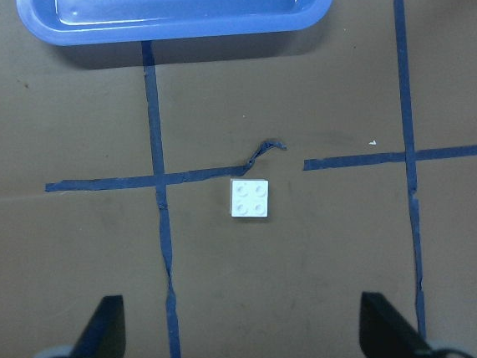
> Please estimate how far the white block lies ahead of the gripper tips along its pointing axis. In cm, please. Don't use digits.
eighteen centimetres
> Should you shift left or right to be lined up with the white block?
right
